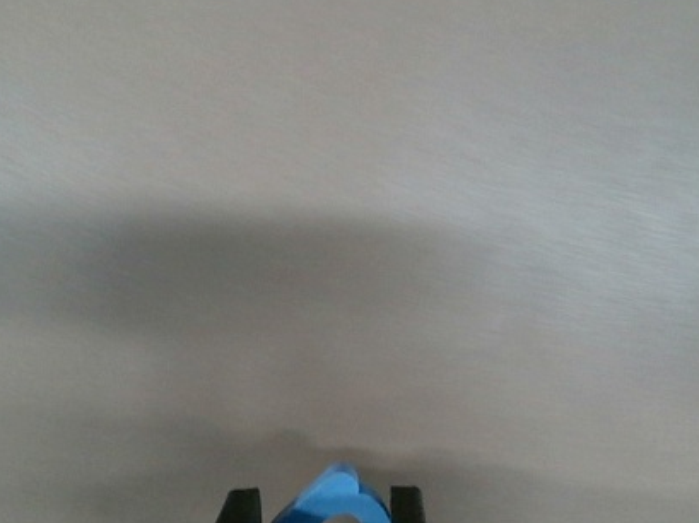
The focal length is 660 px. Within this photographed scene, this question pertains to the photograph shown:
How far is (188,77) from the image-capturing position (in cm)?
18.1

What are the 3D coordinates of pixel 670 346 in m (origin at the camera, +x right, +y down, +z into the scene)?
(0.086, 0.023, 0.174)

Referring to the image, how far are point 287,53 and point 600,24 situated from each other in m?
0.083

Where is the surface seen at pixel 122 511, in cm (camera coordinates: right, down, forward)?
(-6.5, 7.1, 18.7)

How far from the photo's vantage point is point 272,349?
18.2 cm

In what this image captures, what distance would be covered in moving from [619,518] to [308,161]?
5.08 inches

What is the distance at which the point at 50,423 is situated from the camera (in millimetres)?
187

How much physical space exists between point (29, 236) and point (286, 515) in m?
0.106

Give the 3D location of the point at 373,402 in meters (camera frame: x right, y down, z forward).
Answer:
(0.007, 0.039, 0.180)

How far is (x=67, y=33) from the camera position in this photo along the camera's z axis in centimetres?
18.3

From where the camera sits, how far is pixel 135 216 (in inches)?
7.23

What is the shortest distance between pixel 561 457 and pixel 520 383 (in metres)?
0.023

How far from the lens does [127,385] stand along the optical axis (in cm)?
18.5

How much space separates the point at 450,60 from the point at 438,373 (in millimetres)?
84

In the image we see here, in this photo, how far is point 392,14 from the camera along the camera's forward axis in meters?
0.177

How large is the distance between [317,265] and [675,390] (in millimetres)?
102

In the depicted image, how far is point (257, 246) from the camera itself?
0.181 m

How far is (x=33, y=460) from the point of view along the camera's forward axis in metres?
0.188
